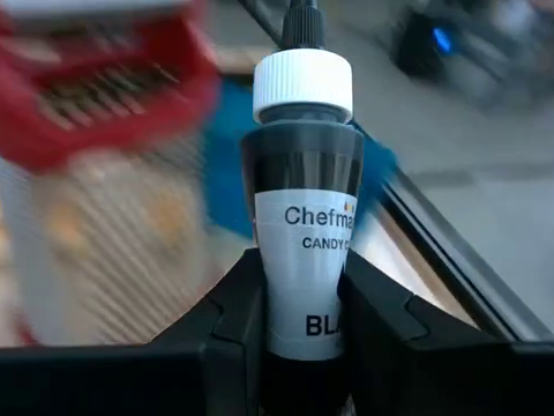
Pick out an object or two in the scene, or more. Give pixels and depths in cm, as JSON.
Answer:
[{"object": "small cylindrical bottle", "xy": [301, 208], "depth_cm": 8.6}]

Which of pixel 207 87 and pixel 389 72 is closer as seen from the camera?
pixel 207 87

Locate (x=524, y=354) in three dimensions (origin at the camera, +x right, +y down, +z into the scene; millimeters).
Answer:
(24, 14, 36)

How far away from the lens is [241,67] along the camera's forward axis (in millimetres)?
715

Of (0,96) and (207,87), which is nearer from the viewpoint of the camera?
(0,96)

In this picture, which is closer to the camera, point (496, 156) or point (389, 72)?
point (496, 156)

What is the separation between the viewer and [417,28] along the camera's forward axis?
3.195 meters

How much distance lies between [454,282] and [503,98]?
11.003ft

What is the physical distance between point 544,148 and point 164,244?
3298 millimetres

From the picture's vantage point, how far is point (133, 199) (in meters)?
0.189

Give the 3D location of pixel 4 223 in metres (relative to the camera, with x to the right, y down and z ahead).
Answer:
(-0.150, 0.009, 0.201)

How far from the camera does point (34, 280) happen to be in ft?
0.696

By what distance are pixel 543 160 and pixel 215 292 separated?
10.445 feet

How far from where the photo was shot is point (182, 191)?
215 millimetres

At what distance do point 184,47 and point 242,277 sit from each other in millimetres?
150

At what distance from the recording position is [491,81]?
310.7 cm

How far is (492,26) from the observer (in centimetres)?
306.2

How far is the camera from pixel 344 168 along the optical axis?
0.089 metres
